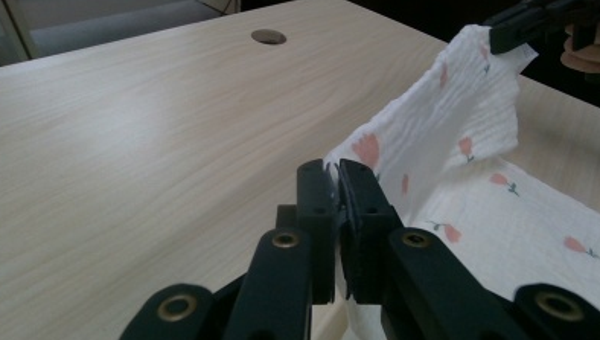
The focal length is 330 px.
What depth would a depth sensor at the camera report for the spot at pixel (439,205)?
=> 26.7 centimetres.
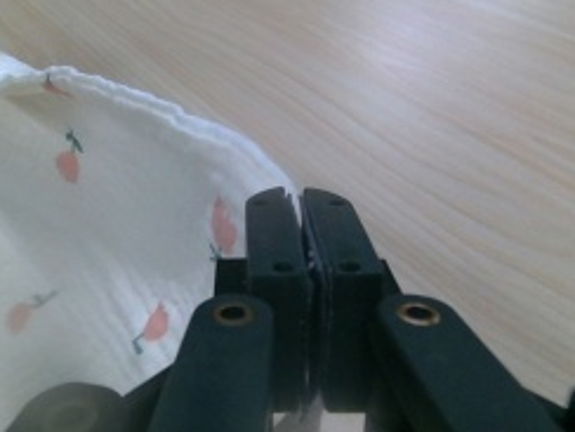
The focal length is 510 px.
What depth would a depth sensor at the camera report for the spot at pixel (140,352)?
=> 21.5 centimetres.
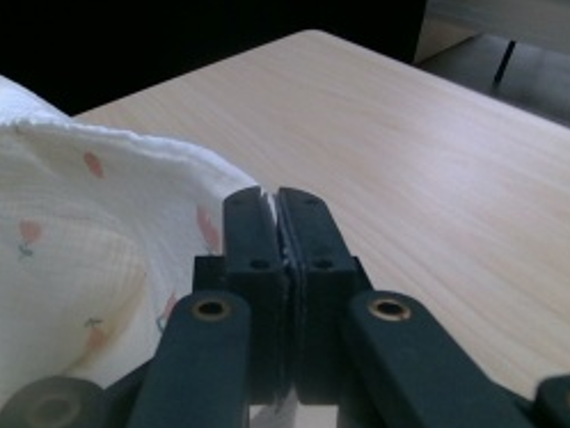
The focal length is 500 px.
What depth would a depth sensor at the camera report for the spot at pixel (333,287)?
=> 7.7 centimetres.
